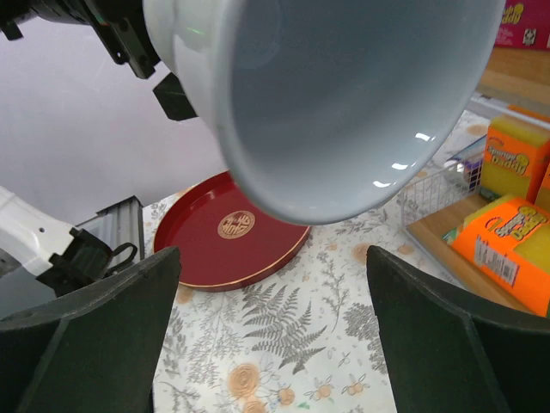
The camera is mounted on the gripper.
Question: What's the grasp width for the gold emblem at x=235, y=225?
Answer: 7cm

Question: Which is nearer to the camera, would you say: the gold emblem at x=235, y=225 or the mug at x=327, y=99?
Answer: The mug

